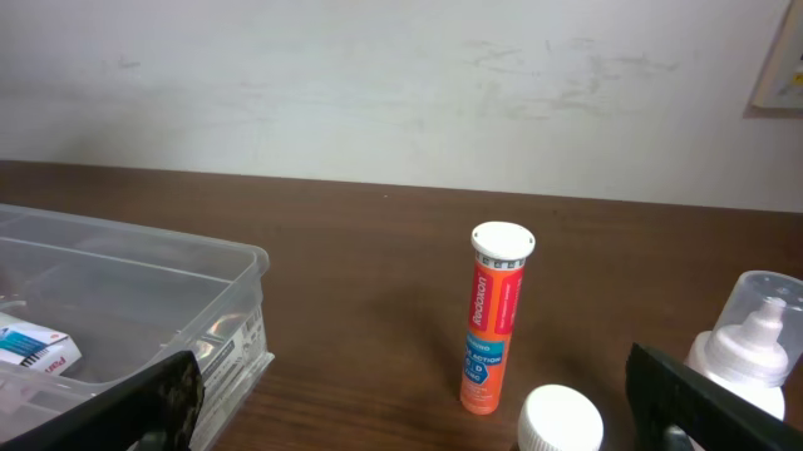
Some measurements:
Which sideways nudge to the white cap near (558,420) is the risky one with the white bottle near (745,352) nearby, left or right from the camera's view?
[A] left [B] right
[B]
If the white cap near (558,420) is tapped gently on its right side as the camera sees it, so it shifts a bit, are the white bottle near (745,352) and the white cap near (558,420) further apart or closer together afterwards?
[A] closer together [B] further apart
[B]
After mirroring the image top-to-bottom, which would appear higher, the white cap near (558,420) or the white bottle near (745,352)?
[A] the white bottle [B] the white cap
[B]
